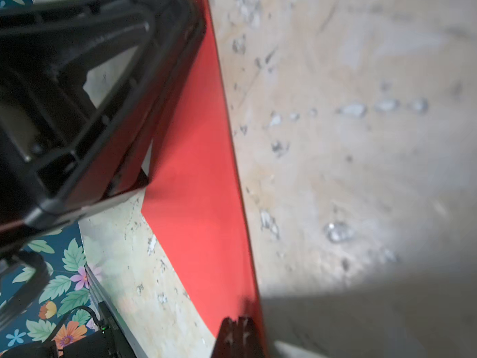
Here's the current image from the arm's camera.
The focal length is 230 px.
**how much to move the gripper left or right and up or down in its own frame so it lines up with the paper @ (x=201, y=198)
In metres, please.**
Shift 0.014 m to the left and 0.043 m up.

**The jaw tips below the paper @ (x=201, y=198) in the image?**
Yes.

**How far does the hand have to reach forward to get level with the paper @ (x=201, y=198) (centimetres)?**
Something like 2.8 cm.

